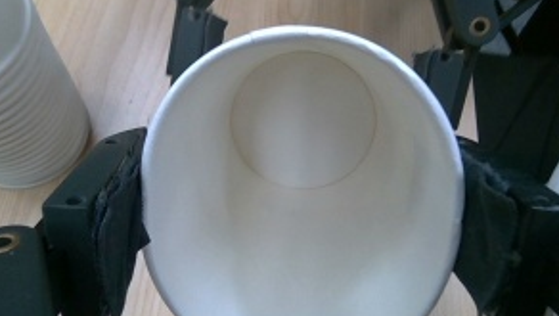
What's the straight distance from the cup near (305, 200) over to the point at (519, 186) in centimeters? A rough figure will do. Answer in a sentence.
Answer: The point at (519, 186) lies at a distance from the cup near (305, 200) of about 9 cm.
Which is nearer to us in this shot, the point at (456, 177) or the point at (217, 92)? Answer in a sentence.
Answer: Weighing the point at (456, 177) against the point at (217, 92) for camera distance, the nearer is the point at (456, 177).
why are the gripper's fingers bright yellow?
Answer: they aren't yellow, the gripper's fingers are black.
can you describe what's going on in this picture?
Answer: a black gripper is around a white cup, and the camera is looking down into it. the cup looks empty. there's a ribbed white cup off to the left and a light wood surface underneath.
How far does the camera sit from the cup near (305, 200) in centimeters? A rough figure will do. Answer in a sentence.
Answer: The estimated depth of the cup near (305, 200) from the camera is 16 cm.
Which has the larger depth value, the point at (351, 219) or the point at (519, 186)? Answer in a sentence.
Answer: When the point at (351, 219) and the point at (519, 186) are compared by camera distance, the farther is the point at (351, 219).
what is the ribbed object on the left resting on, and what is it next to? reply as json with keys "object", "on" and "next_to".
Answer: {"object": "ribbed white cup", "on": "light wood surface", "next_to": "black gripper"}
